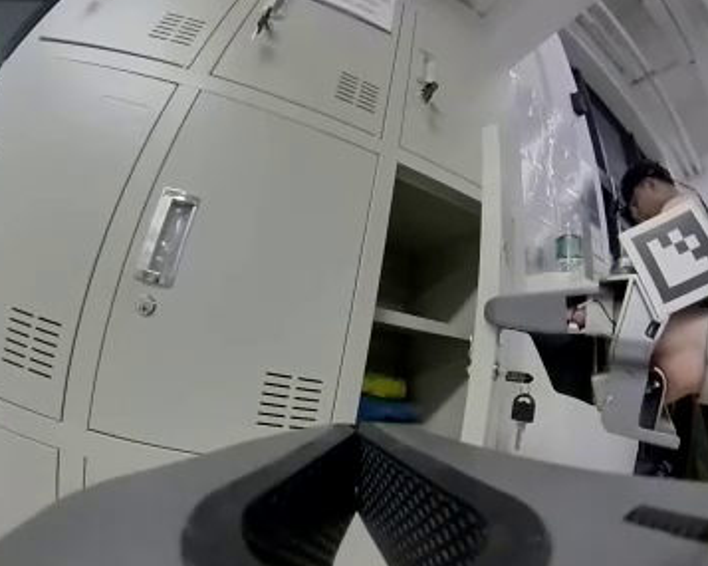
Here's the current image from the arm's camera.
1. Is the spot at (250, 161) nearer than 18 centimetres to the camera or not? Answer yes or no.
No.
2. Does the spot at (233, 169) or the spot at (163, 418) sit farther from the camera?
The spot at (233, 169).
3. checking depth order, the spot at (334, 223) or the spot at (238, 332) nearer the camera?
The spot at (238, 332).
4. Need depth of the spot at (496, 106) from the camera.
56.5 centimetres.
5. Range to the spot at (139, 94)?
28.9 centimetres.
